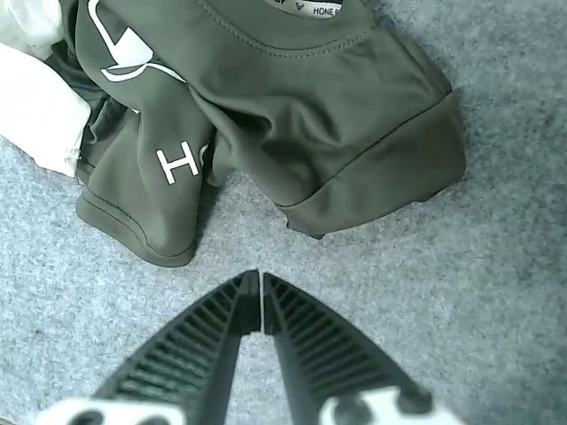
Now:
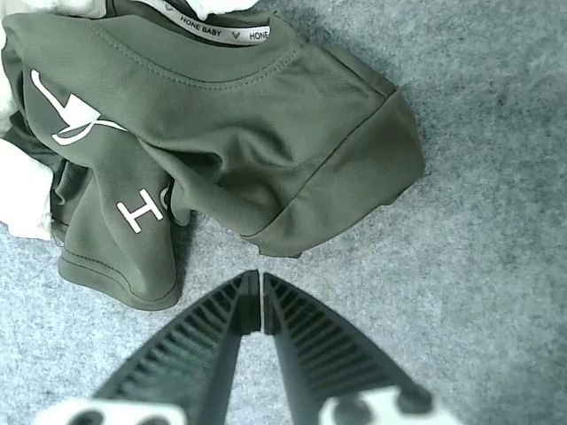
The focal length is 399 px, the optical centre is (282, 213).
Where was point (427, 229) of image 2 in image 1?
[452, 233]
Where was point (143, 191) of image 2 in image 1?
[184, 143]
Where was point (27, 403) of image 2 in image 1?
[14, 338]
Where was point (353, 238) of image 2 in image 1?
[378, 230]
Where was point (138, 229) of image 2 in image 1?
[172, 181]
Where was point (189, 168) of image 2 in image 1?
[238, 128]
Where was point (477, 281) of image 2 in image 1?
[491, 291]
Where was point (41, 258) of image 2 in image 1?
[55, 195]
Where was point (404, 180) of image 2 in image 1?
[444, 180]
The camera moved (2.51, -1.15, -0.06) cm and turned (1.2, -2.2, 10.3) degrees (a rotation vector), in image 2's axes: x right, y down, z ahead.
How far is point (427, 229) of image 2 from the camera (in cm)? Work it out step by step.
Match in image 1: (452, 233)
Lens distortion: small
Corrected for the turn = (452, 233) rotated by (-1.2, 2.2, -10.3) degrees = (472, 209)
Shift in x = 472 − 427 = 45 px
Pixels from centre = 472 − 282 = 190 px
Depth = (focal length × move right − pixels from centre × move ahead) / shift = (399 × 2.51 − 190 × (-0.06)) / 45 = (1001.49 − (-11.4)) / 45 = 1012.89 / 45 = 22.5 cm
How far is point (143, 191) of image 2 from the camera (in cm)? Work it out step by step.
Match in image 1: (184, 143)
Lens distortion: small
Corrected for the turn = (184, 143) rotated by (-1.2, 2.2, -10.3) degrees = (190, 169)
Shift in x = 190 − 143 = 47 px
Pixels from centre = 190 − 282 = -92 px
Depth = (focal length × move right − pixels from centre × move ahead) / shift = (399 × 2.51 − (-92) × (-0.06)) / 47 = (1001.49 − 5.52) / 47 = 995.97 / 47 = 21.2 cm
